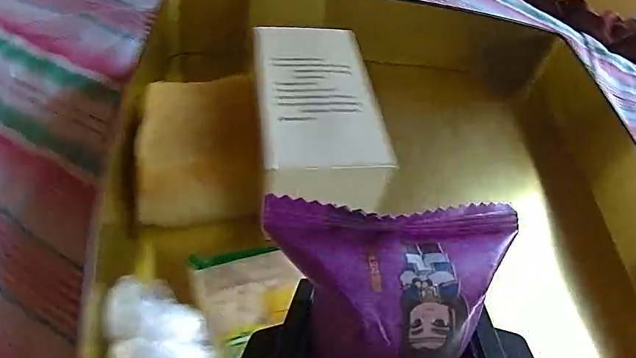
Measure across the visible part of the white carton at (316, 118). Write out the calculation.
Real size ≈ 5.3 cm
Endpoints: (259, 123), (381, 113)
Size in the image = √((381 - 259)² + (123 - 113)²) = 122 px
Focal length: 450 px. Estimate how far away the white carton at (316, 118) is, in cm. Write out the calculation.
Distance = focal length · real size / size in the image = 450 · 5.3 / 122 = 19.5 cm
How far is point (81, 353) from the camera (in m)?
0.102
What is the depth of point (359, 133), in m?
0.185
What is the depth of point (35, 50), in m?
0.230
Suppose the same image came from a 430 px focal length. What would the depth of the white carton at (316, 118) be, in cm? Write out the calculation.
Distance = focal length · real size / size in the image = 430 · 5.3 / 122 = 18.7 cm
